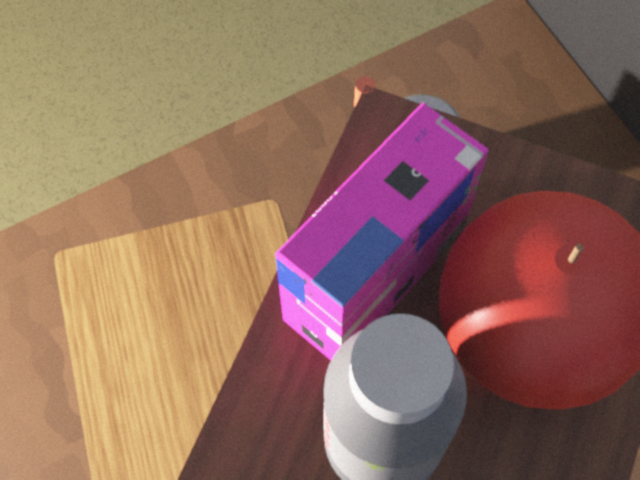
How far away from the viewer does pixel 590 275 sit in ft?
1.027

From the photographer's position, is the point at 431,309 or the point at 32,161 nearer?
the point at 431,309

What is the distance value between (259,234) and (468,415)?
1.787 ft

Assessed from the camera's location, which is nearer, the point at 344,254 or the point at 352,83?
the point at 344,254

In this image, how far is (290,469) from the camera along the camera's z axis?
1.180 ft

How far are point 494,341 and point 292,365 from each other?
9.1cm

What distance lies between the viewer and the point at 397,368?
276 millimetres

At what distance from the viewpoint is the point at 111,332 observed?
0.856 metres

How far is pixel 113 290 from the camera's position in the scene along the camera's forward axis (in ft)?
2.863

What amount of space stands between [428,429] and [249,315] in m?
0.582

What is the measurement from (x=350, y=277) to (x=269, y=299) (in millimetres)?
78

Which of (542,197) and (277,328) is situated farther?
(277,328)

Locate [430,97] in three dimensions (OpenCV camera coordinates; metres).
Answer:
(0.094, -0.122, 0.814)

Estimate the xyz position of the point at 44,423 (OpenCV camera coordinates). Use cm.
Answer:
(-23.8, 15.9, 82.2)

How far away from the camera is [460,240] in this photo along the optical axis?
34.3 cm

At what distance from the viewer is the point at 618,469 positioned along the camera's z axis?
0.359m

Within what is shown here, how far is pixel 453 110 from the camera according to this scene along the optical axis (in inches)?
31.85
